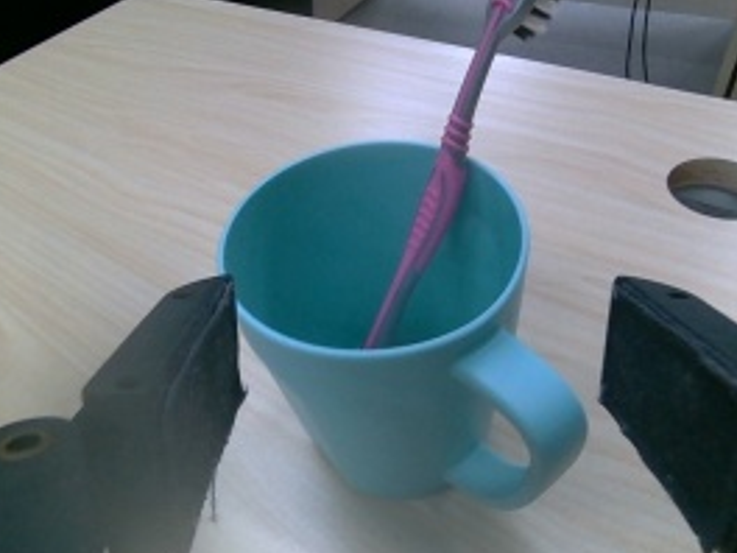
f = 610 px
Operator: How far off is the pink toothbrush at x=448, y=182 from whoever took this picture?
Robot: 18.7 cm
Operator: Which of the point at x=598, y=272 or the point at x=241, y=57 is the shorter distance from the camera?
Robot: the point at x=598, y=272
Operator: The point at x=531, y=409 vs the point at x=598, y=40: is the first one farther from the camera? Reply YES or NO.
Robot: NO
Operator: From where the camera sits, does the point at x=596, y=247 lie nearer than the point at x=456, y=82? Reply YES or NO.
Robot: YES
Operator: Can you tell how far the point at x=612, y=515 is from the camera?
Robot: 20.8 cm
